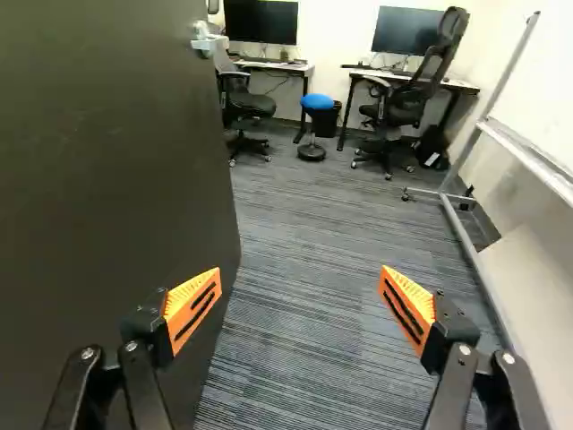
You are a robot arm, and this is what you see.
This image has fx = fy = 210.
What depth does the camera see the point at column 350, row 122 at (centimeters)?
289.2 centimeters

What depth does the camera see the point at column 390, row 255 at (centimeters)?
134.5 centimeters

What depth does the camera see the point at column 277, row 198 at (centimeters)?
173.7 centimeters

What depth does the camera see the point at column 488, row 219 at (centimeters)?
154.3 centimeters

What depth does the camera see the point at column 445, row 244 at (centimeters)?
145.5 centimeters

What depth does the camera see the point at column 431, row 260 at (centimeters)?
133.8 centimeters

